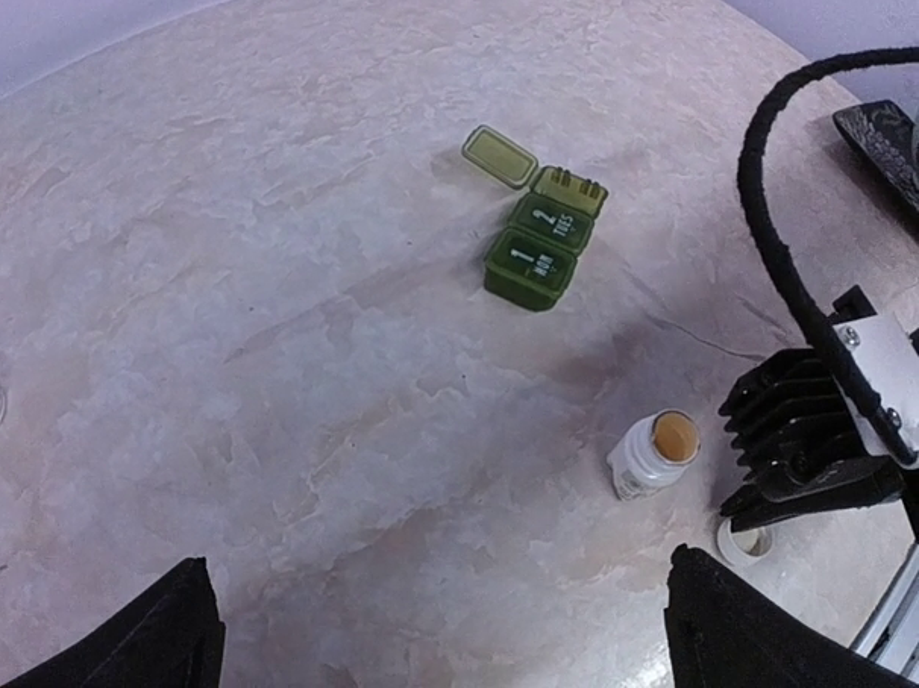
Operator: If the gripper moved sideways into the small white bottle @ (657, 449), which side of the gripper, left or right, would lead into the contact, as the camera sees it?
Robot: right
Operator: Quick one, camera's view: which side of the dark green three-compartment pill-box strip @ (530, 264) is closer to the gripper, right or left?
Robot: left
